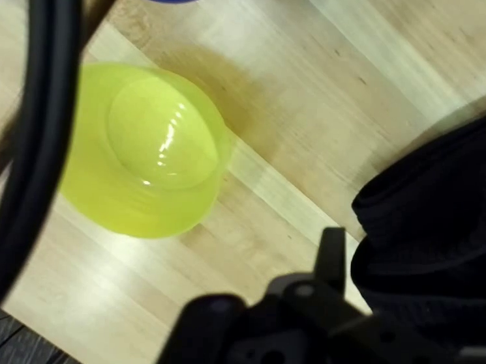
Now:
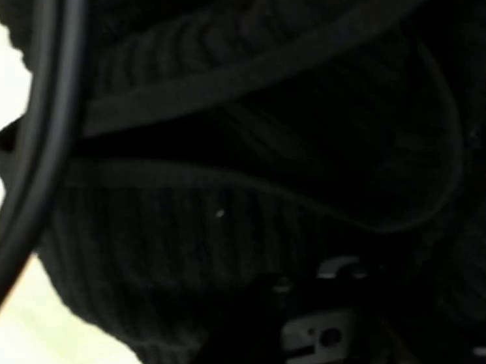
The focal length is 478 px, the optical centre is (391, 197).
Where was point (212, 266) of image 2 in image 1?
[449, 315]
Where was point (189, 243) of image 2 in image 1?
[440, 307]
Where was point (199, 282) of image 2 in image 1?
[444, 320]
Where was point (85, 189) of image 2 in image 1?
[402, 290]
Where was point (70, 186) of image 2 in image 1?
[397, 289]
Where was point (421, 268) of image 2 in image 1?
out of view
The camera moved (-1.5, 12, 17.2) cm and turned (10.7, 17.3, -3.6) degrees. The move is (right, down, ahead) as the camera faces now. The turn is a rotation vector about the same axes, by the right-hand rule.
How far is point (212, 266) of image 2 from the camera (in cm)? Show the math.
Same point in image 1: (449, 315)
Lens distortion: small
Without the rotation = (449, 315) rotated by (-10.7, -17.3, 3.6) degrees = (291, 417)
Disparity in y = 417 - 266 = 151 px
Pixels from centre = 417 - 197 = 220 px
Depth = (focal length · move down - pixels from centre · move ahead) / disparity = (478 · 12 - 220 · 17.2) / 151 = (5736 - 3784) / 151 = 1952 / 151 = 12.9 cm
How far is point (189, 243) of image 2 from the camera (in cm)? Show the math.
Same point in image 1: (440, 307)
Lens distortion: small
Without the rotation = (440, 307) rotated by (-10.7, -17.3, 3.6) degrees = (282, 408)
Disparity in y = 408 - 243 = 165 px
Pixels from centre = 408 - 197 = 211 px
Depth = (focal length · move down - pixels from centre · move ahead) / disparity = (478 · 12 - 211 · 17.2) / 165 = (5736 - 3629.2) / 165 = 2106.8 / 165 = 12.8 cm
